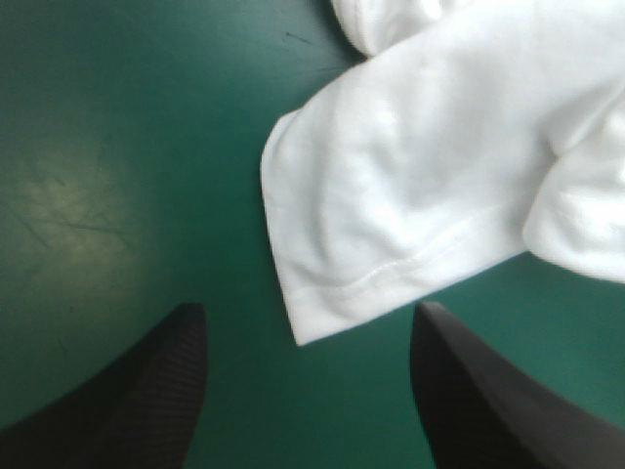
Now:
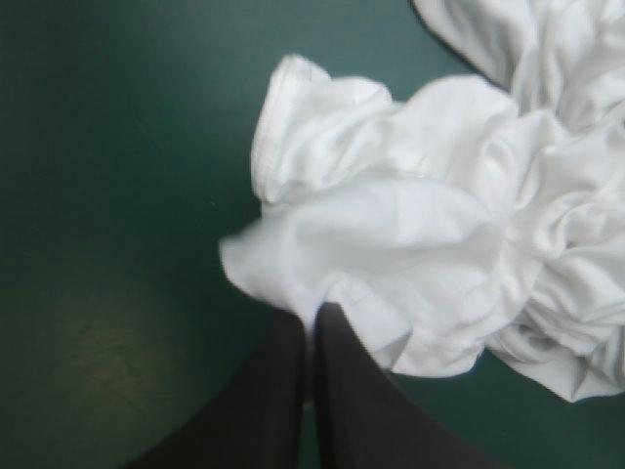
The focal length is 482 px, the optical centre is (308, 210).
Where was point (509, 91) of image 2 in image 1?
out of view
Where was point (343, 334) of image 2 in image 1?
on the gripper
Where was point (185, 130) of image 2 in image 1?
out of view
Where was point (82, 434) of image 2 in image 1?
out of view
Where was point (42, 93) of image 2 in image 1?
out of view
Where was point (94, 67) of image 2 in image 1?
out of view
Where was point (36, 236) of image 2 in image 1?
out of view
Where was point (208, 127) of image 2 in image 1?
out of view
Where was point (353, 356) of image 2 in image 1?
on the gripper
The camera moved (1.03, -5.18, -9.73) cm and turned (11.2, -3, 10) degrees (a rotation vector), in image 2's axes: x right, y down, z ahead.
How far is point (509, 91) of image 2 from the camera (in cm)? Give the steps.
Match in image 1: out of view, so can't triangulate
Depth by eye ≈ 24.4 cm
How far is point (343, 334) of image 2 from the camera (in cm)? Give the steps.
Match in image 1: it moves with the camera, so can't triangulate
Depth by eye ≈ 9.8 cm
